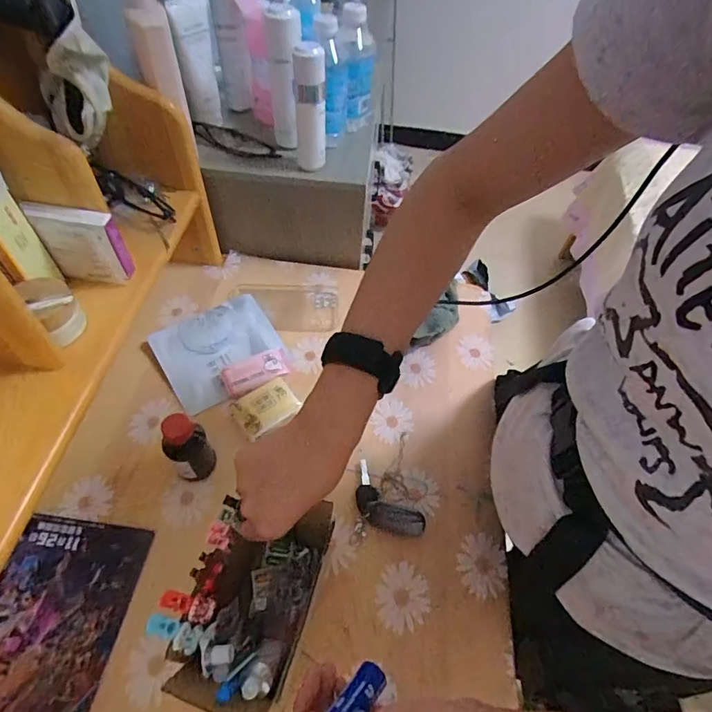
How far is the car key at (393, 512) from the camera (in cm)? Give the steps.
Edges: (359, 467), (425, 529)
Real span: about 10.1 cm
Span in pixels = sqrt((425 - 359)^2 + (529 - 467)^2) = 91 px
Focal length: about 450 px
Depth = focal length * real span / span in pixels = 450 * 10.1 / 91 = 49.9 cm
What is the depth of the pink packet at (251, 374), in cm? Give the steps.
Edges: (224, 386), (285, 358)
Real span: about 8.8 cm
Span in pixels = sqrt((285 - 224)^2 + (386 - 358)^2) = 67 px
Depth = focal length * real span / span in pixels = 450 * 8.8 / 67 = 59.1 cm
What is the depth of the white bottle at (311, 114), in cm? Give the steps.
Edges: (308, 41), (314, 171)
Real span: about 16.4 cm
Span in pixels = sqrt((314 - 308)^2 + (171 - 41)^2) = 130 px
Depth = focal length * real span / span in pixels = 450 * 16.4 / 130 = 56.8 cm
